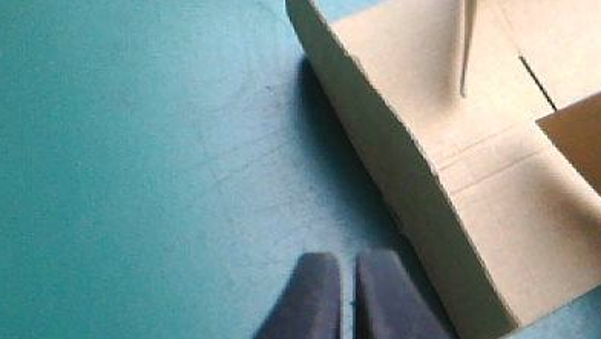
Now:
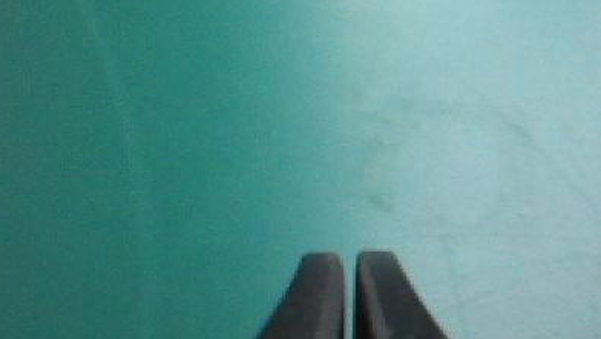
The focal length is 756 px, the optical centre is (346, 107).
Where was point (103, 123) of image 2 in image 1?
out of view
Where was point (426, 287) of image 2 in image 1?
[184, 173]
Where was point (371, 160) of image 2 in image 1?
[113, 60]
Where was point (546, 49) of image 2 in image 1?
out of view
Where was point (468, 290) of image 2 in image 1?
[225, 167]
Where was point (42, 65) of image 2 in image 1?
out of view
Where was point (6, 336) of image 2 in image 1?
out of view
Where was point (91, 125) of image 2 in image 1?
out of view
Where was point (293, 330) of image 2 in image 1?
on the gripper
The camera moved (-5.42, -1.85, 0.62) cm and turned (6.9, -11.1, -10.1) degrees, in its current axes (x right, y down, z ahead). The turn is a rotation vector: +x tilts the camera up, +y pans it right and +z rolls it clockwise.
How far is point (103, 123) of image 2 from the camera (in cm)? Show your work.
In image 1: out of view, so can't triangulate
Estimated depth: about 42.5 cm
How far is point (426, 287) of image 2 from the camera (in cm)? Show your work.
In image 1: (184, 173)
Lens distortion: small
Corrected for the turn = (184, 173) rotated by (-6.9, 11.1, 10.1) degrees = (314, 247)
Parallax in x = 314 - 426 = -112 px
Pixels from centre = 314 - 346 = -32 px
Depth = (focal length * move right - pixels from centre * move ahead) / parallax = (756 * (-5.42) - (-32) * 0.62) / (-112) = (-4097.52 - (-19.84)) / (-112) = -4077.68 / (-112) = 36.4 cm
